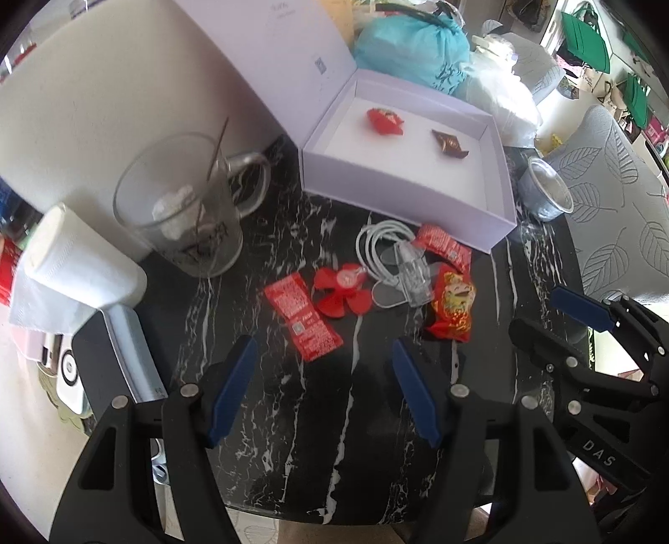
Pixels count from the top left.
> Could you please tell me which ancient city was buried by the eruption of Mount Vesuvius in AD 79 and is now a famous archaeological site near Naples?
Pompeii
> Identify whichever of point column 189, row 244 and the flat red sachet near column 303, row 322 lies farther from the camera.
The flat red sachet near column 303, row 322
> Give the depth of point column 136, row 160 relative to the camera. No need to be exact.
About 0.15 m
> How far apart, point to point, are the dark marbled desk near column 335, row 440 and the flat red sachet near column 303, row 322? No need to be exact.
About 0.10 m
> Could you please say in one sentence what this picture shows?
It shows a dark marbled table seen from above, with red packets, a coiled white cable, a glass mug and an open pale box on it, and black gripper arms at the bottom and right.
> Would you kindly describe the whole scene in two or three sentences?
A black table with white marbling holds several red packets, a red flower-shaped object, a coiled white cable and a clear glass mug. An open pale lilac box with two small items inside sits towards the back, near a blue bag and a white plastic bag. Black gripper arms with blue pads reach in from the bottom and right, and a grey leaf-patterned surface is visible on the right.
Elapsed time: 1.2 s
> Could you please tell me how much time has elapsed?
1.2 seconds
> the depth at point column 338, row 175? No need to be exact.
About 0.23 m
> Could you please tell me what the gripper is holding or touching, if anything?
The gripper does not appear to be holding anything.
